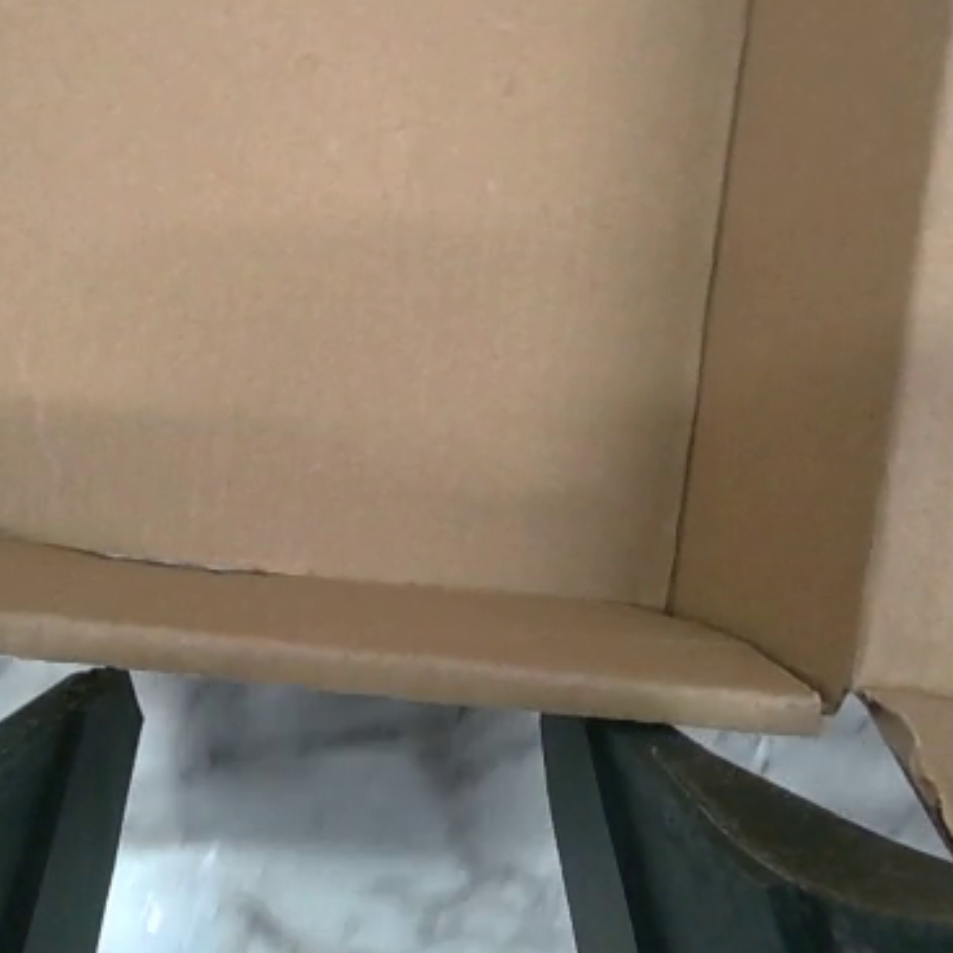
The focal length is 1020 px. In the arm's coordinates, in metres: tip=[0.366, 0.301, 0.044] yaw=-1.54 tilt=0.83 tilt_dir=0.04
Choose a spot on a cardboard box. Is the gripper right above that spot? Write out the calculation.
Cardboard box: pixel (656, 327)
Spot straight below the gripper: (342, 675)
Gap right in the image ≈ 0.054 m
Gap up in the image ≈ 0.057 m
Image right, in the arm's axes = (cos(yaw), sin(yaw)) = (cos(-1.54), sin(-1.54)) = (0.031, -1.000)
Image up, in the arm's axes = (-sin(yaw), cos(yaw)) = (1.000, 0.031)
Move = gap right × image right + gap up × image up = 0.054 × (0.031, -1.000) + 0.057 × (1.000, 0.031) = (0.059, -0.052) m
Goal = tip + move = (0.366, 0.301) + (0.059, -0.052) = (0.425, 0.249) m
Distance to move = √(0.059² + (-0.052)²) = 0.079 m
Lined up (within 0.02 m)? 0.079 ≥ 0.02, so no
